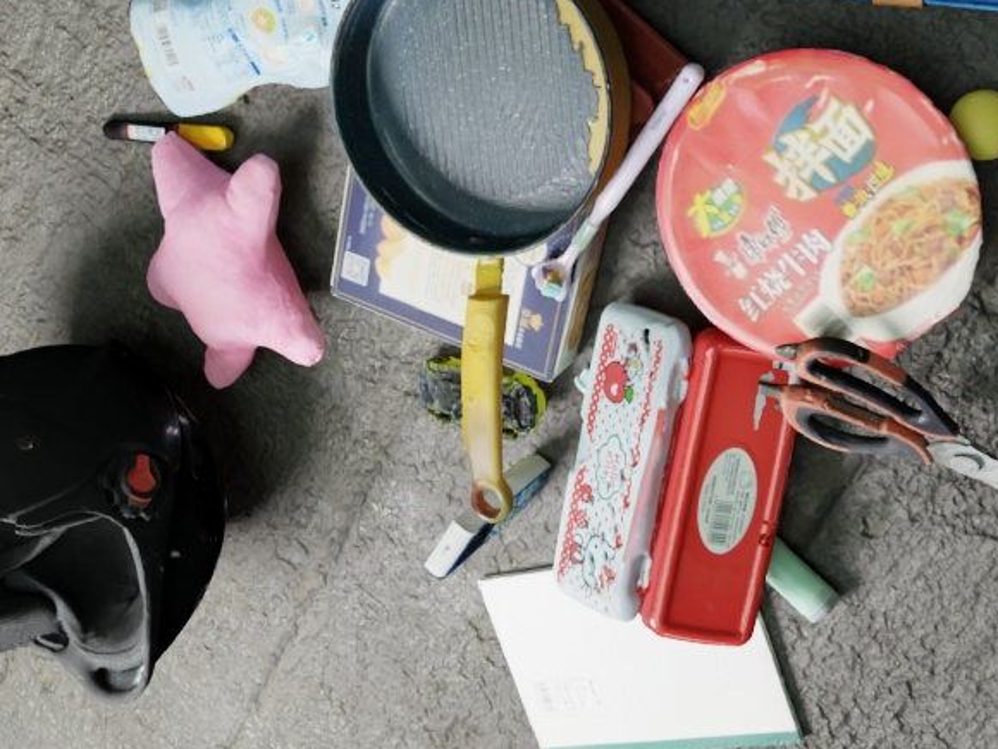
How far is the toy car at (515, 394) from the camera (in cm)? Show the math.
Opposite edges: (417, 377), (543, 413)
Real span: about 9.3 cm
Span in the image = sqrt((543 - 417)^2 + (413 - 377)^2) = 131 px
Focal length: about 1580 px
Distance = focal length * real span / span in the image = 1580 * 9.3 / 131 = 112.2 cm
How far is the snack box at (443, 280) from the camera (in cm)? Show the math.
Opposite edges: (333, 250), (587, 310)
Real span: about 17.6 cm
Span in the image = sqrt((587 - 333)^2 + (310 - 250)^2) = 261 px
Distance = focal length * real span / span in the image = 1580 * 17.6 / 261 = 106.5 cm
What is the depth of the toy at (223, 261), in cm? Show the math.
Opposite edges: (167, 133), (233, 383)
Real span: about 19.1 cm
Span in the image = sqrt((233 - 167)^2 + (383 - 133)^2) = 259 px
Distance = focal length * real span / span in the image = 1580 * 19.1 / 259 = 116.5 cm
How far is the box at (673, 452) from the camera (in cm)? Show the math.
Opposite edges: (712, 328), (660, 636)
Real span: about 20.0 cm
Span in the image = sqrt((712 - 660)^2 + (636 - 328)^2) = 312 px
Distance = focal length * real span / span in the image = 1580 * 20.0 / 312 = 101.3 cm
